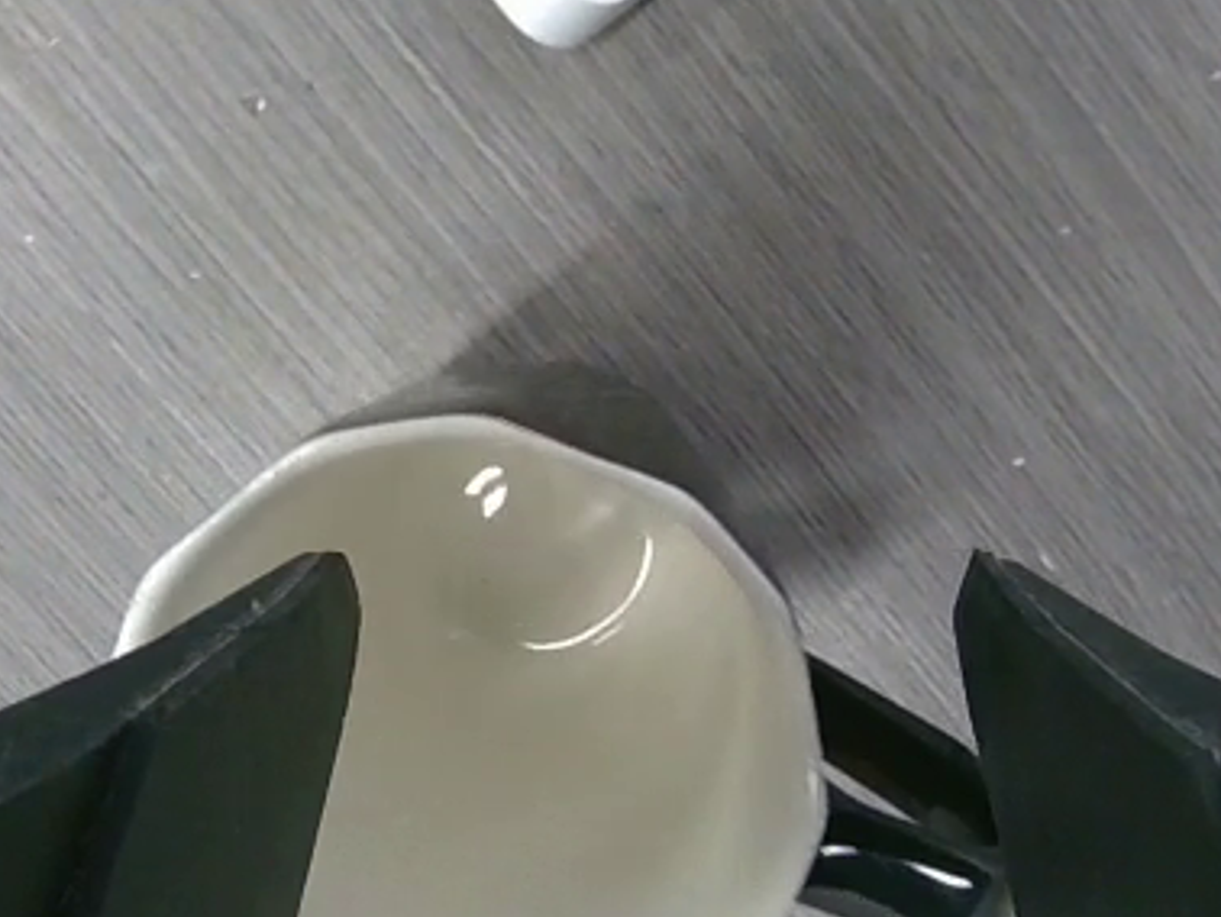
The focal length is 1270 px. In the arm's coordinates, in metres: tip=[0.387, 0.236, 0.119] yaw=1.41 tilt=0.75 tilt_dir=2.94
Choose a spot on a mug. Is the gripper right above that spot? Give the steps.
Mug: at (583, 815)
Spot straight below the gripper: (642, 463)
Error right in the picture ≈ -0.009 m
Error up in the picture ≈ -0.041 m
Picture right, in the arm's axes = (cos(yaw), sin(yaw)) = (cos(1.41), sin(1.41)) = (0.160, 0.987)
Picture up, in the arm's axes = (-sin(yaw), cos(yaw)) = (-0.987, 0.160)
Move = error right · picture right + error up · picture up = -0.009 · (0.160, 0.987) + (-0.041) · (-0.987, 0.160) = (0.039, -0.015) m
Target = tip + move = (0.387, 0.236) + (0.039, -0.015) = (0.426, 0.221) m
Distance to move = √(0.039² + (-0.015)²) = 0.042 m
Lined up (within 0.02 m)? 0.042 ≥ 0.02, so no
